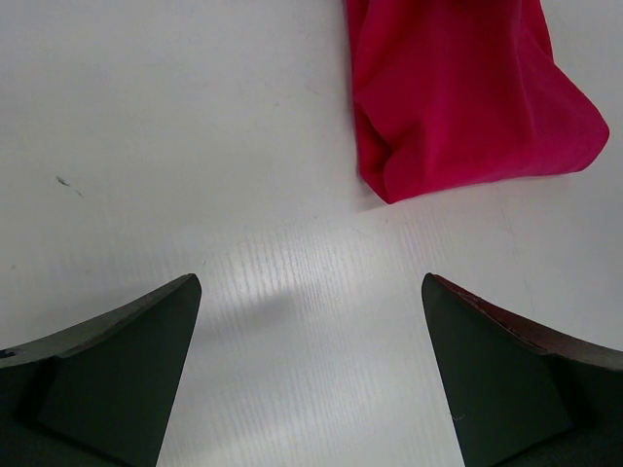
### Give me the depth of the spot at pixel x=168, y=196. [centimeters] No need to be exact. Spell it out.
Twenty-two centimetres

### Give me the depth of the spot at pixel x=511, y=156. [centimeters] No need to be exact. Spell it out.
Twenty-five centimetres

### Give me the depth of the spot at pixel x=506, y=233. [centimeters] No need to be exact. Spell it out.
Twenty-nine centimetres

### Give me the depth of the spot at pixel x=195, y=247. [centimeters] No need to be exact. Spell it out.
Twenty-two centimetres

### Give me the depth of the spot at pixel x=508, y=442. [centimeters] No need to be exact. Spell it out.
Eight centimetres

